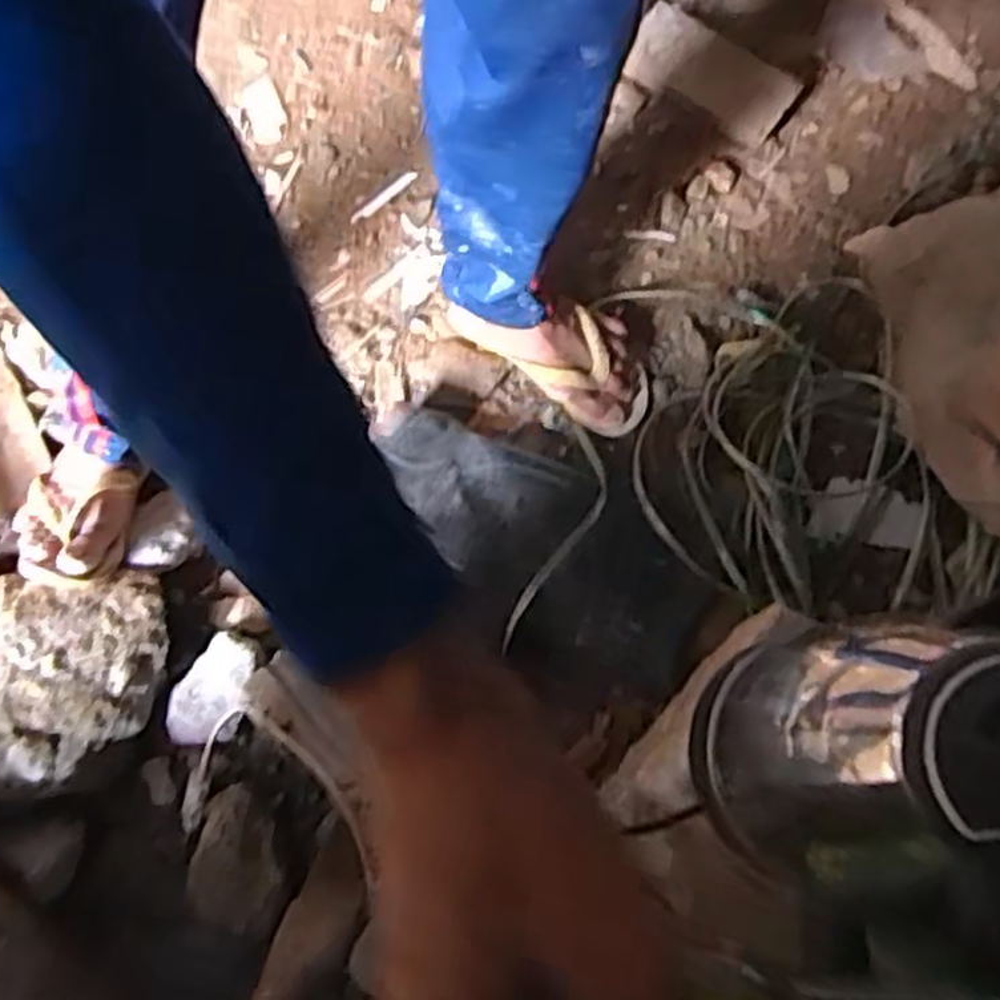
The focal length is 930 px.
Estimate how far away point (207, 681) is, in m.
0.88
